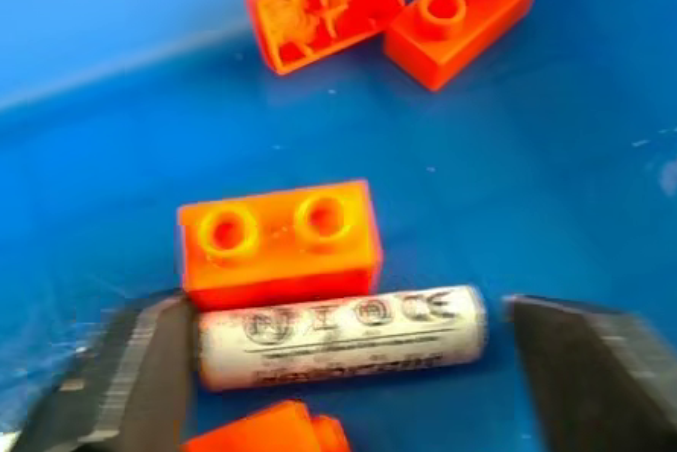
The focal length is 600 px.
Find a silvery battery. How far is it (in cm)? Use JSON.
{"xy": [405, 329], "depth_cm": 10.2}
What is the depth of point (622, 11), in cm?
13.1
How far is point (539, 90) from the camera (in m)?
0.13
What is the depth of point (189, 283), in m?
0.10
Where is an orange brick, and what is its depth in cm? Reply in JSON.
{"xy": [291, 245], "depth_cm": 10.0}
